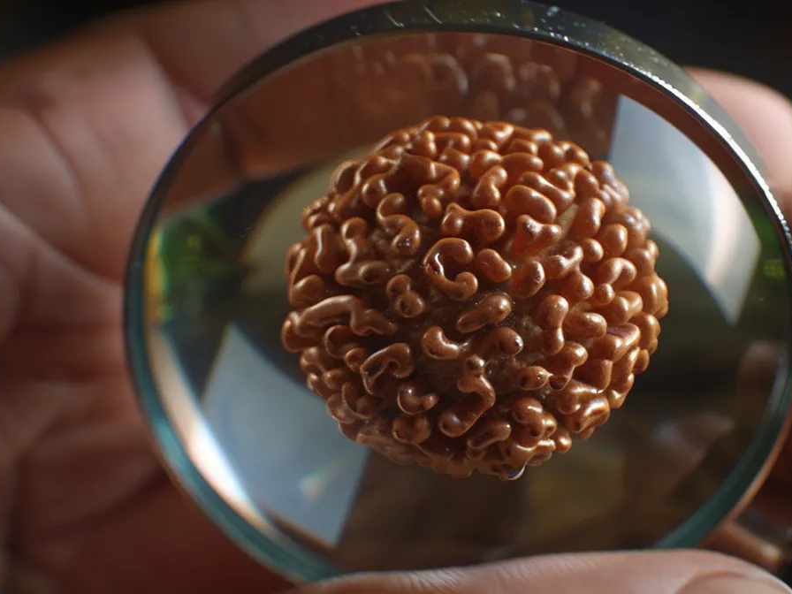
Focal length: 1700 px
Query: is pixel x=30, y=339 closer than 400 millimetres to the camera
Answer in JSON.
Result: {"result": true}
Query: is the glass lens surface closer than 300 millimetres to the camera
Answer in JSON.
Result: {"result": true}
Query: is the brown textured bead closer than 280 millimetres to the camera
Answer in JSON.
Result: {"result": true}
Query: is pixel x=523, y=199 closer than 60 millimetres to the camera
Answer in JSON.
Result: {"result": false}
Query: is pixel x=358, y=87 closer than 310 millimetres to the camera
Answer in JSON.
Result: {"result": true}
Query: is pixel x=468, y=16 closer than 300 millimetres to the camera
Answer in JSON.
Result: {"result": true}
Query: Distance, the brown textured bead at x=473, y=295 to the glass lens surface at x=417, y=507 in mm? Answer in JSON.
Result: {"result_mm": 26}
